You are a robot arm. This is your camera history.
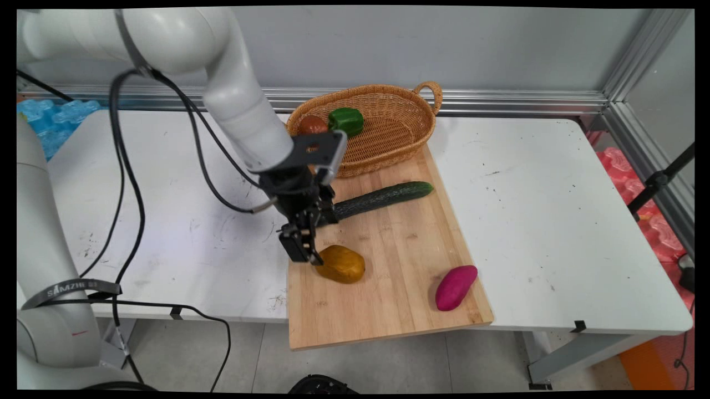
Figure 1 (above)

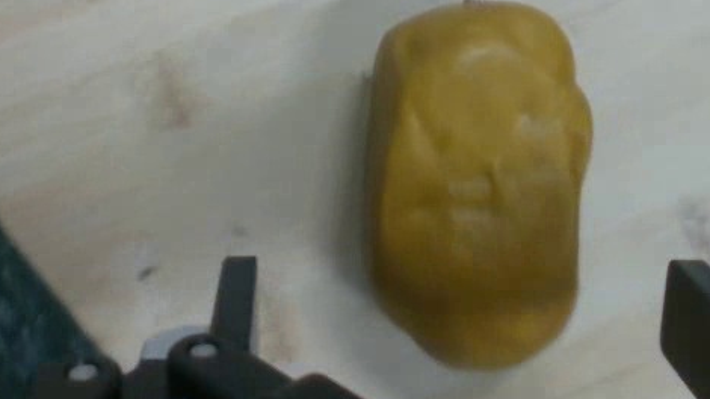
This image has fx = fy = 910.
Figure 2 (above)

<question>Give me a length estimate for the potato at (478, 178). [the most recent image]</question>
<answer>3.7 inches</answer>
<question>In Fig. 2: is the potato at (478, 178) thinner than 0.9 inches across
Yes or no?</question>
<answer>no</answer>
